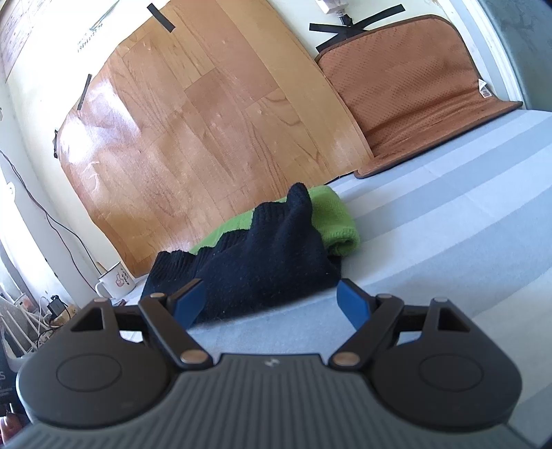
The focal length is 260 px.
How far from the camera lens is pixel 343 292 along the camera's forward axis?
0.125 meters

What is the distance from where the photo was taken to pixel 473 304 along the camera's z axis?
14.5 centimetres

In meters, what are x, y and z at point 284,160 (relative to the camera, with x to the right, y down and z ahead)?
(0.019, -0.139, 0.493)

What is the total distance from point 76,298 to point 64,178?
1.310ft

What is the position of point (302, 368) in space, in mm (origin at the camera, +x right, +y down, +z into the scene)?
(6, 32, 54)

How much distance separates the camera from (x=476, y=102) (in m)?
0.347

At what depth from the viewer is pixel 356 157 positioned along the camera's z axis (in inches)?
17.95

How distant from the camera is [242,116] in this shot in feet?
1.505

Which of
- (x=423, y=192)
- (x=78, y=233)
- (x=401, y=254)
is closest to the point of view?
(x=401, y=254)

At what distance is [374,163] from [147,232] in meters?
0.571

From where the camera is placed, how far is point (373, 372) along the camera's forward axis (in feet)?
0.167

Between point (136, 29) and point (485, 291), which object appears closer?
point (485, 291)

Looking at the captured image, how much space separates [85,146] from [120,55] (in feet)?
0.861

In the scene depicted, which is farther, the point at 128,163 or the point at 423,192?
the point at 128,163

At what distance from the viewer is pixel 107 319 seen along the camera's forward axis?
7.0cm

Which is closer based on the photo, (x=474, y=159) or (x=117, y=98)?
(x=474, y=159)

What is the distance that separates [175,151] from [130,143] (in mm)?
126

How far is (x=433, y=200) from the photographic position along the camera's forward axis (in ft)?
0.901

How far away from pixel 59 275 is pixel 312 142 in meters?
0.872

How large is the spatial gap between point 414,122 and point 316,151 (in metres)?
0.207

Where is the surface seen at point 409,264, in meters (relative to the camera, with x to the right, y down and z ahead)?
(0.130, 0.032, 0.224)

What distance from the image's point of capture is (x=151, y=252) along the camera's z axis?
66.0 centimetres

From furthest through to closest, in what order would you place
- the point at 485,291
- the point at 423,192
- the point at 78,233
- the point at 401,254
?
the point at 78,233, the point at 423,192, the point at 401,254, the point at 485,291
